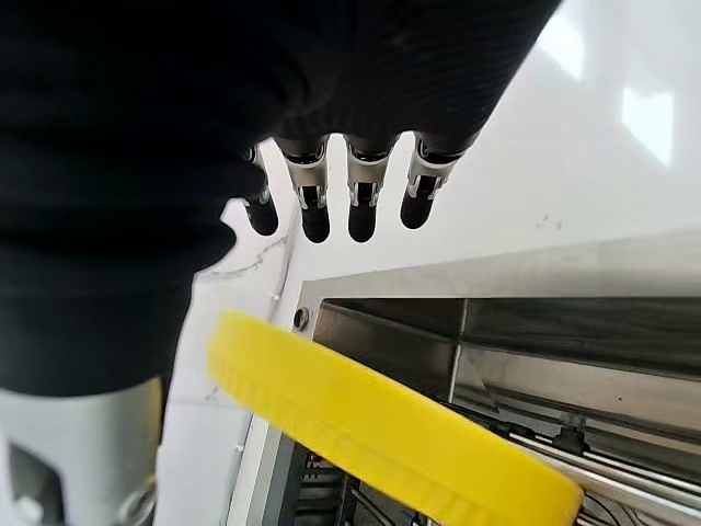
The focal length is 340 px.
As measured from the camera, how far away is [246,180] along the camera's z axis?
65 millimetres

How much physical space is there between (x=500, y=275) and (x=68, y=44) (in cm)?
17.3

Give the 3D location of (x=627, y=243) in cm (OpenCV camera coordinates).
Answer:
(10.5, -1.3, 12.5)

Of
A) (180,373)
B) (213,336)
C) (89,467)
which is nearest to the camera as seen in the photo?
(89,467)

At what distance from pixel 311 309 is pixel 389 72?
30.7 centimetres

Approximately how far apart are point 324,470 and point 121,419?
1.125 ft

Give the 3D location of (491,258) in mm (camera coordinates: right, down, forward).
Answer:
(79, -12, 176)

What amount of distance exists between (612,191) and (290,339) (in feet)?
0.489

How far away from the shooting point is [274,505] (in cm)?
34.0

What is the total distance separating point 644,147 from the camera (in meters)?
0.138

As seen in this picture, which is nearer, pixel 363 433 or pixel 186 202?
pixel 186 202

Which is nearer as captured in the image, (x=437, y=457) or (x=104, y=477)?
(x=104, y=477)

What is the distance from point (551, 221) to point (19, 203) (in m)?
0.188

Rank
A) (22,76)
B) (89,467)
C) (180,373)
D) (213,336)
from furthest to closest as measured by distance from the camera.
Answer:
1. (180,373)
2. (213,336)
3. (89,467)
4. (22,76)

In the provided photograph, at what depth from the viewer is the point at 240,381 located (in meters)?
0.161

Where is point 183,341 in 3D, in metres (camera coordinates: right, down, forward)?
(-0.198, 0.079, 0.453)

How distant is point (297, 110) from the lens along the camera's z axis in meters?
0.062

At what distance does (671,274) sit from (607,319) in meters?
0.036

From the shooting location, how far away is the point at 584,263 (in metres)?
0.136

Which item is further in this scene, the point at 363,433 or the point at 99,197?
the point at 363,433

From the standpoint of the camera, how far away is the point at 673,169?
0.420 feet

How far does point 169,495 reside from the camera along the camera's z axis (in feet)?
1.473

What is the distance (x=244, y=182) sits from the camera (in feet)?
0.210
